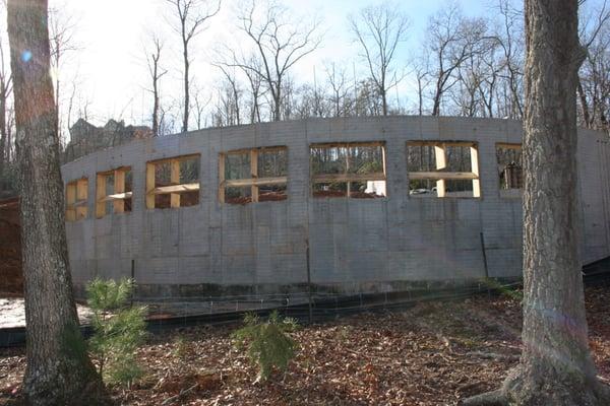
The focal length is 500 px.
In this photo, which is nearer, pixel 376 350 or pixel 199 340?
pixel 376 350

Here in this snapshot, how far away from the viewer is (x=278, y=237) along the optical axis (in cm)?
1071

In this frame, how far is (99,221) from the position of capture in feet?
44.1

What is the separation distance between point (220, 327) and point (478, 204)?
6.00 m

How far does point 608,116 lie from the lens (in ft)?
90.7

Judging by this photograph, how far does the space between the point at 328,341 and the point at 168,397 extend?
8.11ft

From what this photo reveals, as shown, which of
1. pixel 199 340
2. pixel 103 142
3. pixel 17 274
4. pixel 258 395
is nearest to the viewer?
pixel 258 395

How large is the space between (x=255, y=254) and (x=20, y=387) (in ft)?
20.1

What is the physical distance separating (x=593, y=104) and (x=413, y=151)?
11129 millimetres

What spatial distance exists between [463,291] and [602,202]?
5.11m

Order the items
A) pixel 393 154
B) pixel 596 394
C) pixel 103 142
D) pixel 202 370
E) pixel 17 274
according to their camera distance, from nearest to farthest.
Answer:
pixel 596 394
pixel 202 370
pixel 393 154
pixel 17 274
pixel 103 142

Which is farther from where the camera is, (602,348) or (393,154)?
(393,154)

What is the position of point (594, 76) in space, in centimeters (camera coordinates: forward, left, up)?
(2661, -1545, 676)

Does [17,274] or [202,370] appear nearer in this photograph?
[202,370]

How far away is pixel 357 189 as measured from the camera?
2489 centimetres

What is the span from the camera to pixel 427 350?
19.6ft

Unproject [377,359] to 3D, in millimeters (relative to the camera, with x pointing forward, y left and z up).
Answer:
(5641, -823, -1778)

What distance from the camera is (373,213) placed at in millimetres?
10453

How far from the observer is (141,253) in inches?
480

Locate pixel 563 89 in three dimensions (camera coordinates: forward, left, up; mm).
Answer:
(3955, -2054, 900)

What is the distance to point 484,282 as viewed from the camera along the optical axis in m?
10.2

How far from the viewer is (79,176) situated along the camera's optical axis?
14.6 meters

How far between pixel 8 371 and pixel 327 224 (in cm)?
615
